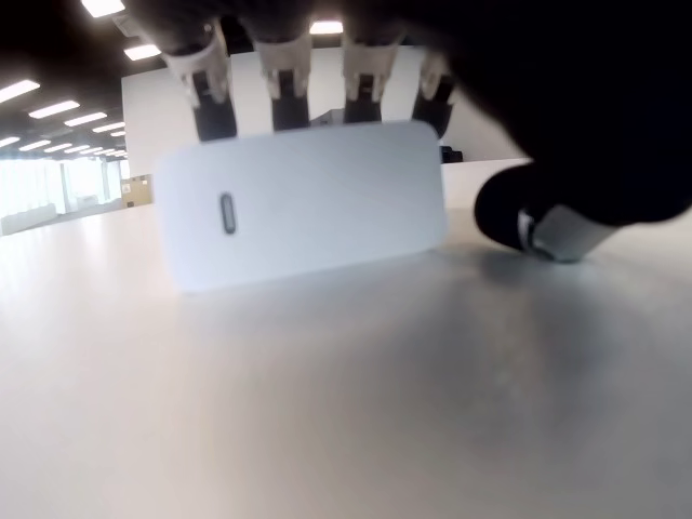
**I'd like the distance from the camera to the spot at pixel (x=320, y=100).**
583.1cm from the camera.

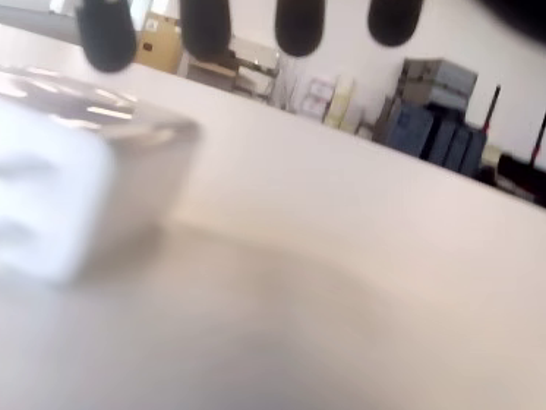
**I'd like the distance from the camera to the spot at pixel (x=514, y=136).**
593.0cm from the camera.

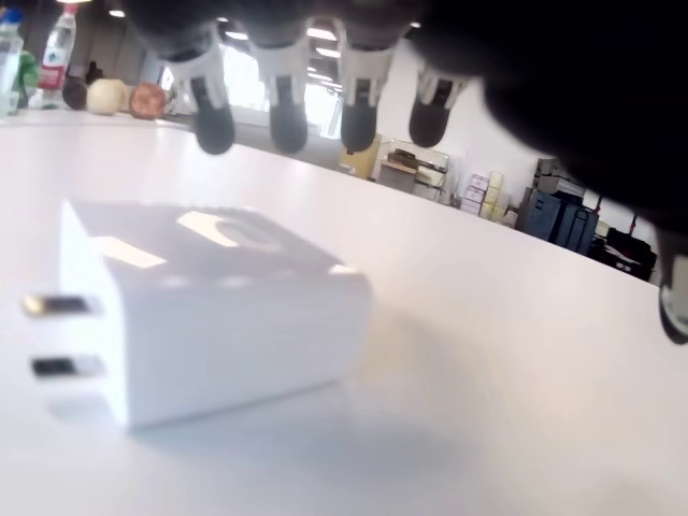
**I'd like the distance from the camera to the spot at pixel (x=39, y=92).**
64.1cm from the camera.

